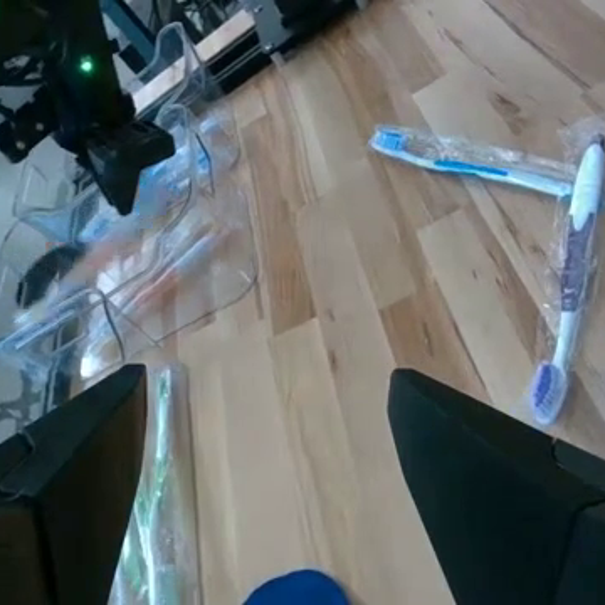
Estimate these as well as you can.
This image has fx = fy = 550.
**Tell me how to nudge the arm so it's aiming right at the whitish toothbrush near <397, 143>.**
Right: 5.2 inches, up: 1.2 inches.

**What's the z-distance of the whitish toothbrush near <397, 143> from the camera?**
Approx. 17.7 inches.

